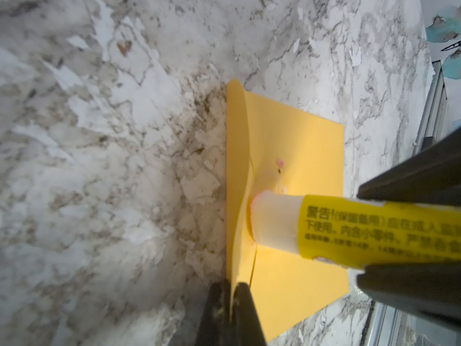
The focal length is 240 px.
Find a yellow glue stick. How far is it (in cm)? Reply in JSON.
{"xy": [349, 233], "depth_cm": 7.2}
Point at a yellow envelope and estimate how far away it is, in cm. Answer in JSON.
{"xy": [275, 135], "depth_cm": 12.2}
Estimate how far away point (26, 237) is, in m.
0.06
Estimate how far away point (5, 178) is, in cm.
5.9
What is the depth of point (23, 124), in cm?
6.2
